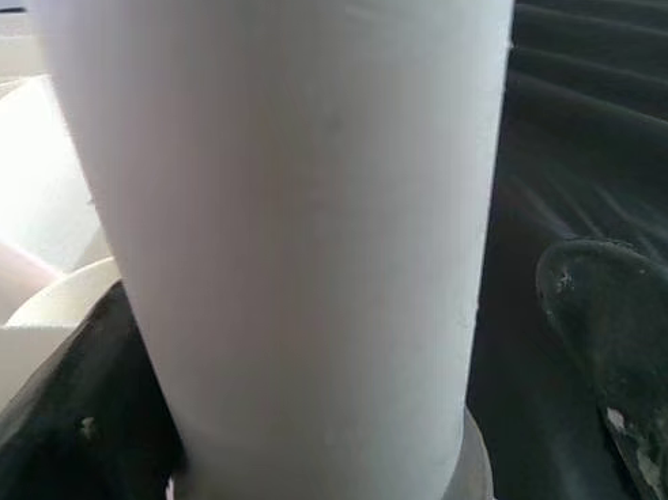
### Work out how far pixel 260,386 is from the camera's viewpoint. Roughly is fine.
59 millimeters

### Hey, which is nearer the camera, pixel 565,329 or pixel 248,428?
Pixel 248,428

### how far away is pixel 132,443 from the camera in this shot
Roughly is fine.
64 millimeters

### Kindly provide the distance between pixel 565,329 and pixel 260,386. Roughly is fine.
55 millimeters

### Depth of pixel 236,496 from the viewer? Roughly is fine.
68 millimeters

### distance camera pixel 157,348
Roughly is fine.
63 millimeters

